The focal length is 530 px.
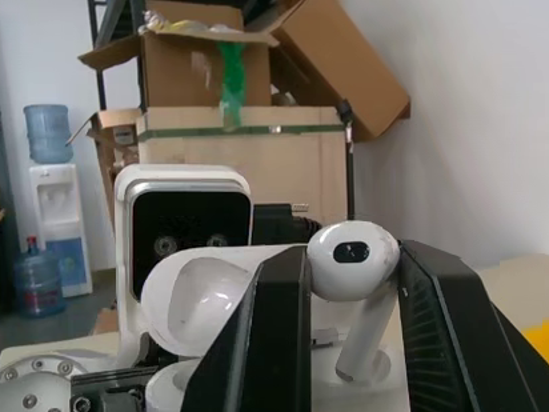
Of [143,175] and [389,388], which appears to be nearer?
[389,388]

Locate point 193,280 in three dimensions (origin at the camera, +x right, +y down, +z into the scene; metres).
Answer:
(-0.020, 0.019, 0.132)

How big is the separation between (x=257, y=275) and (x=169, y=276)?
55 mm

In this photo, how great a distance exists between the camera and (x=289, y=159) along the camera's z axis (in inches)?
41.88

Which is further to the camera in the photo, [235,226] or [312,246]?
[235,226]

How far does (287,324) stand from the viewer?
2.65 inches

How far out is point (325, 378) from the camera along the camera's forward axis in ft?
0.33

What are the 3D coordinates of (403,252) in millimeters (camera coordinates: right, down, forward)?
(23, 8, 91)

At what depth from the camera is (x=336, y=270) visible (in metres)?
0.09

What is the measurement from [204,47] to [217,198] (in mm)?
905

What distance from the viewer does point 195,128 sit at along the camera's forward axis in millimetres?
1019

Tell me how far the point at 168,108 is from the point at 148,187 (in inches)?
34.06

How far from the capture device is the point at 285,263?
8.4 cm

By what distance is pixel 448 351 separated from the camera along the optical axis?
6.2cm

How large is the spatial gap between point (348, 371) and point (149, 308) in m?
0.05

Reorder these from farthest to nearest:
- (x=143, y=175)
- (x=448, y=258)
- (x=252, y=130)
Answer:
(x=252, y=130) → (x=143, y=175) → (x=448, y=258)

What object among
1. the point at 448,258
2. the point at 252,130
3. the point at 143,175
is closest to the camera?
the point at 448,258

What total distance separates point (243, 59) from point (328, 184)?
11.73 inches

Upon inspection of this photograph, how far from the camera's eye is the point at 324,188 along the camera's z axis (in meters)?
1.09

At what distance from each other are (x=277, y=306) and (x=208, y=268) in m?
0.07

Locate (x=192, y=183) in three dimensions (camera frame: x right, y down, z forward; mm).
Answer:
(-27, -7, 177)

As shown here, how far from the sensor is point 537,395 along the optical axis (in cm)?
5.8
